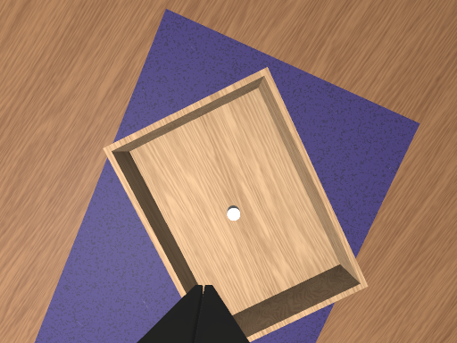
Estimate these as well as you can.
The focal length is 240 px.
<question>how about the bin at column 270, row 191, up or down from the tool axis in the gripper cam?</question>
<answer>up</answer>
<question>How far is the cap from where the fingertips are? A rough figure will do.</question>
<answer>approximately 19 cm</answer>
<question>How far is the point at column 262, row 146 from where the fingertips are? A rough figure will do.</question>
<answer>approximately 23 cm</answer>
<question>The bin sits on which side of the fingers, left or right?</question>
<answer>right</answer>
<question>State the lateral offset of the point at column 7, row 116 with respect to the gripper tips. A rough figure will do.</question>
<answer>left 27 cm</answer>
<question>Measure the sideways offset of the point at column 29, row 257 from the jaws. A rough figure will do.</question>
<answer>left 25 cm</answer>
